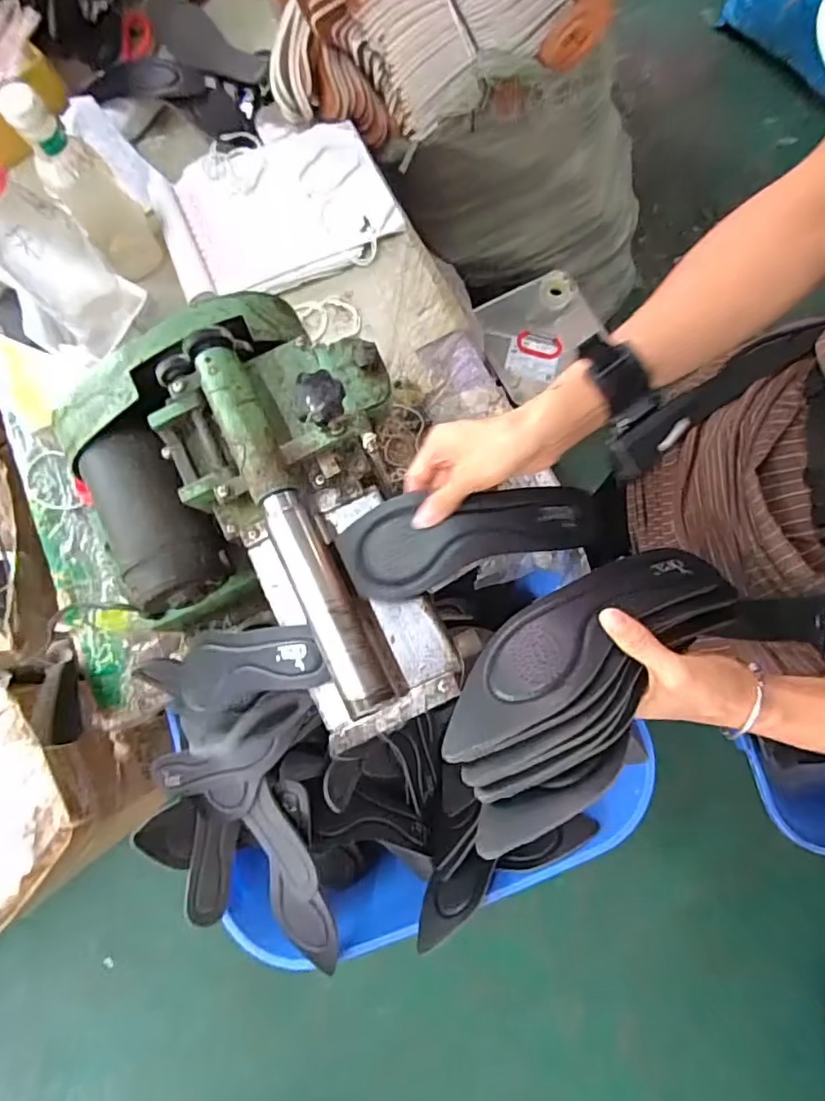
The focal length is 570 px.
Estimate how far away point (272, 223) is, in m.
0.774
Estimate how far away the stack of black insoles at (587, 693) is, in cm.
37.4
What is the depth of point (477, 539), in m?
0.444
